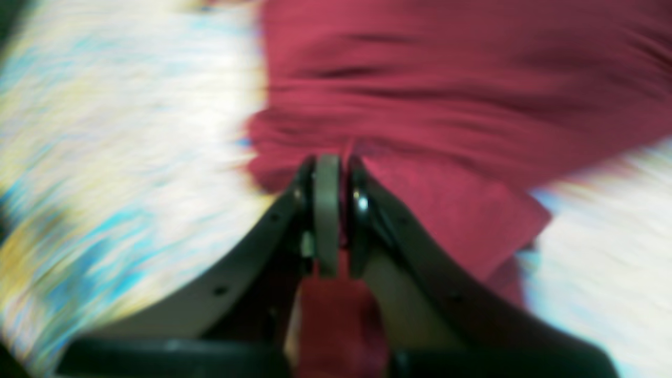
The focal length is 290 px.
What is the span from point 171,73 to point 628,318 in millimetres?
436

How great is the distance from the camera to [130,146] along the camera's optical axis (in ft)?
1.022

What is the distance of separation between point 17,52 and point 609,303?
79.4cm

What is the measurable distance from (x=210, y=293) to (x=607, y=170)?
231 mm

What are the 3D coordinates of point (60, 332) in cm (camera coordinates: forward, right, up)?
(26.7, -26.0, -13.5)

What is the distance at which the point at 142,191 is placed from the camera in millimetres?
286

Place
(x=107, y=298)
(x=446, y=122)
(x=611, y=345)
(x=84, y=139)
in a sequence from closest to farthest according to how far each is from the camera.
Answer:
(x=611, y=345) < (x=446, y=122) < (x=107, y=298) < (x=84, y=139)

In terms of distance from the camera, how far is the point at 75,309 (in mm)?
269

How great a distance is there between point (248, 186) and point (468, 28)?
0.223 m

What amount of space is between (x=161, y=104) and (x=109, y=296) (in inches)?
7.86

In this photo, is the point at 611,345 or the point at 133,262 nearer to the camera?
the point at 611,345

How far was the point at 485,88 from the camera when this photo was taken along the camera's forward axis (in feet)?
0.698

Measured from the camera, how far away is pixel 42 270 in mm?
298

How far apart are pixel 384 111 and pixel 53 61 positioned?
501 mm

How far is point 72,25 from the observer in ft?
1.399

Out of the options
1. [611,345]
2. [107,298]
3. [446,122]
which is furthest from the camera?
[107,298]

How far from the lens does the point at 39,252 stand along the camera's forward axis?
0.308 m

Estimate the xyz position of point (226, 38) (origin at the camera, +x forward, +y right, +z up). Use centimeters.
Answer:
(31.7, -12.1, 16.8)

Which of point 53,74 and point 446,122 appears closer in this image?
point 446,122

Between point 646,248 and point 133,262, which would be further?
point 133,262

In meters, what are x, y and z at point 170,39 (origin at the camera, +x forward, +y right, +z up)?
(0.345, -0.199, 0.181)

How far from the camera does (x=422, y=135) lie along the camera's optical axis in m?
0.213

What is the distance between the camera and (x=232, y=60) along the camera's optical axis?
30.5 centimetres
